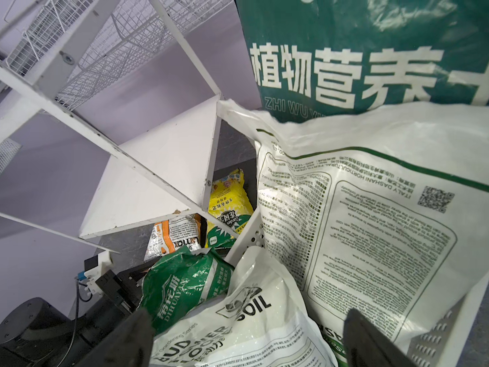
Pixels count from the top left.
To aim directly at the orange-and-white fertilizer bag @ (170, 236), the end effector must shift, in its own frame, down.
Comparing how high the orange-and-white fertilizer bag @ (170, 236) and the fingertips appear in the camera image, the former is higher.
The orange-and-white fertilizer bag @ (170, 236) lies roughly 13.9in from the fingertips.
